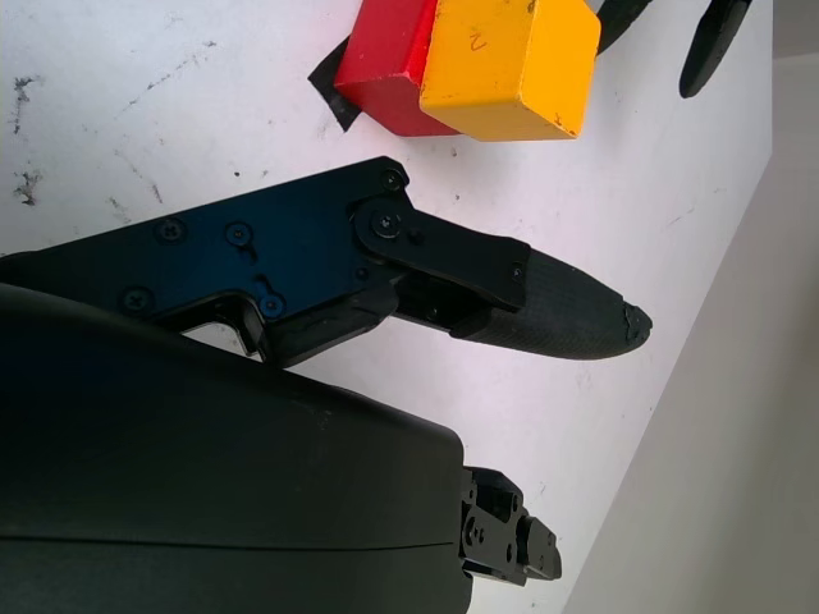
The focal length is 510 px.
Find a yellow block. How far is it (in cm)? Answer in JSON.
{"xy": [509, 63], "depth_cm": 17.1}
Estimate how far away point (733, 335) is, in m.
0.887
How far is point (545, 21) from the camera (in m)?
0.170
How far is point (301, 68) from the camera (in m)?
0.213
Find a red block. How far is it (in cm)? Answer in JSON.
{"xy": [379, 76], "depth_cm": 20.2}
